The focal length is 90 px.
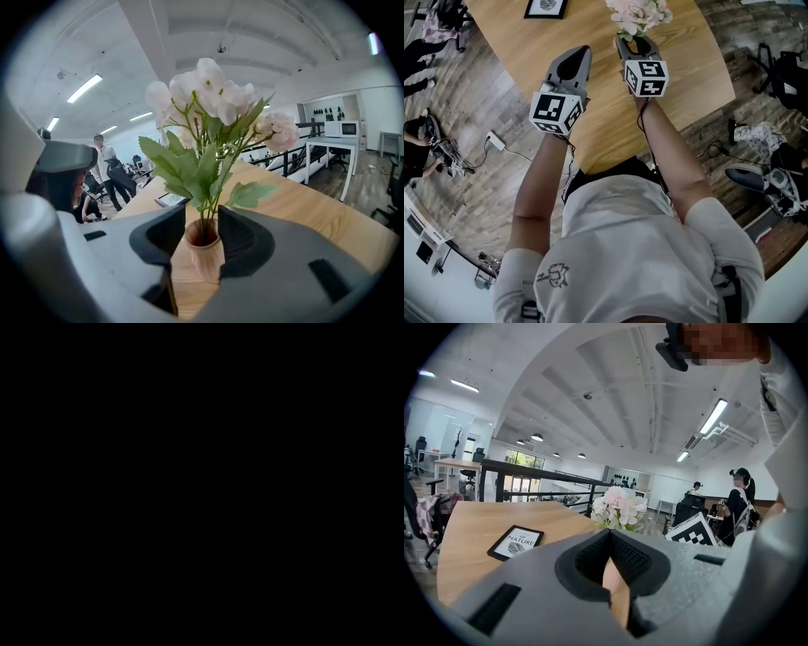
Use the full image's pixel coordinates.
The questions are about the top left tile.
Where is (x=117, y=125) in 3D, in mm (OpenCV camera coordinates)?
(-5186, -2165, 4505)

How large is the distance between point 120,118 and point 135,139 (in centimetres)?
165.1

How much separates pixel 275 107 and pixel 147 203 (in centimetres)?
690.7

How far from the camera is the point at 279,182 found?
1.147 ft

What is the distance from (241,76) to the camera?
3.304 m

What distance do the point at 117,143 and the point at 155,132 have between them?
2.659 meters

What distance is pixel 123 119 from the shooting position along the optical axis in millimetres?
4529

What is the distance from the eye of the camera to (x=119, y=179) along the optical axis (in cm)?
105.4

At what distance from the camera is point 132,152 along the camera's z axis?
201.68 inches

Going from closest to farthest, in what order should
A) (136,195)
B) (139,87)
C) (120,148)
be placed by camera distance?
1. (136,195)
2. (139,87)
3. (120,148)

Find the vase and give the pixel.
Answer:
(203, 254)

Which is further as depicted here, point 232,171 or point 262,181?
point 232,171

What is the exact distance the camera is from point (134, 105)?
3822 mm

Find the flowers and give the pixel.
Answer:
[211, 101]

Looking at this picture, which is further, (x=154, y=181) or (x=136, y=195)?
(x=154, y=181)

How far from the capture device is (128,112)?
4.163m

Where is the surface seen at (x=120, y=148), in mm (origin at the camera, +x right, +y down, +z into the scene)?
(-5100, -785, 4879)

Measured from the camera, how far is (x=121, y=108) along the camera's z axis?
3.658 meters

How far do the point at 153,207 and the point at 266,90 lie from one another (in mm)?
7331
